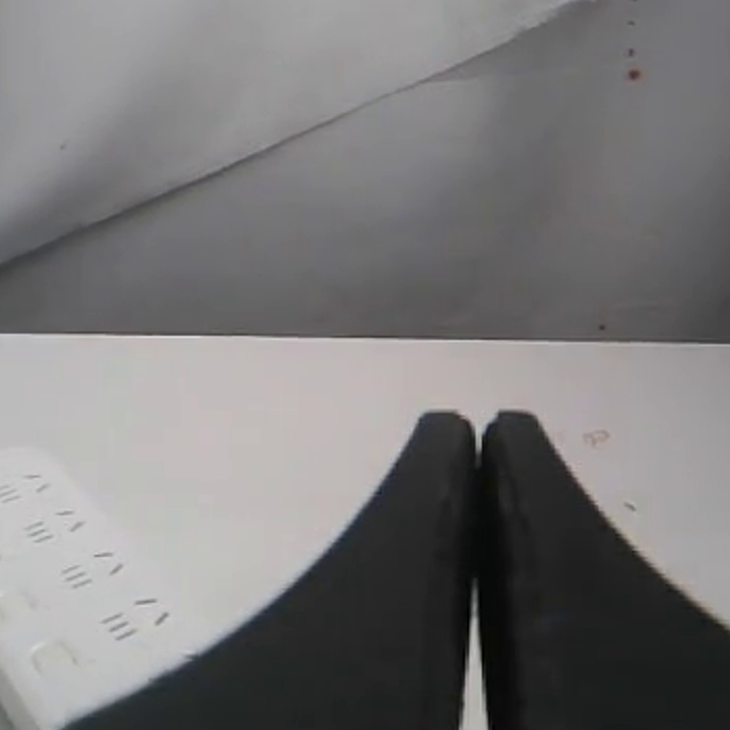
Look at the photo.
wrist-cam fingertip alignment to the power strip at <26, 595>:
left: 18cm and down: 21cm
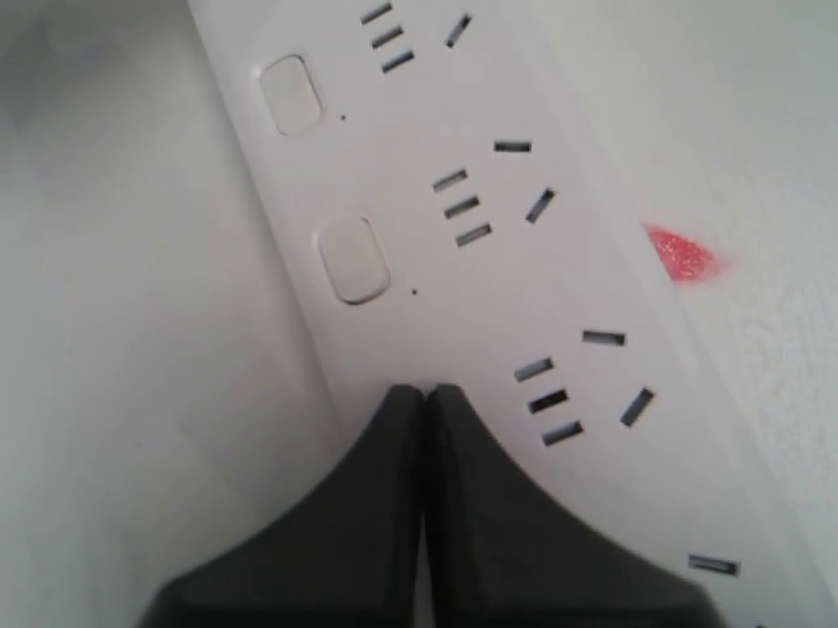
wrist-cam fingertip alignment to the switches at <355, 259>:
left: 1cm and up: 3cm
